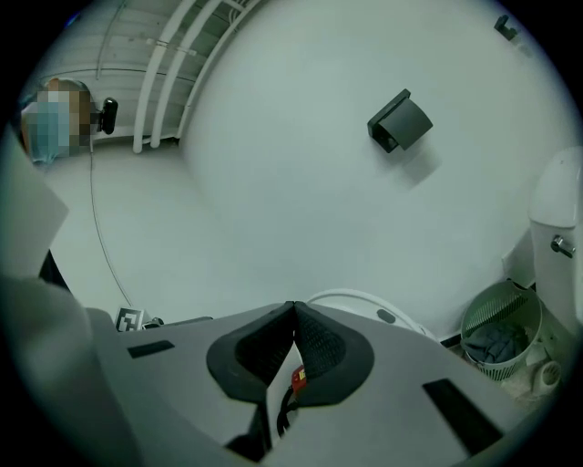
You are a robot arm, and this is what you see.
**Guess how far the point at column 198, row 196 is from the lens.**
1.061 m.

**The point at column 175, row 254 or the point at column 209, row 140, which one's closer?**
The point at column 175, row 254.

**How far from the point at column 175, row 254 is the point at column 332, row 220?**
0.931 m.

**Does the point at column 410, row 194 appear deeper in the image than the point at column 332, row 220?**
No.

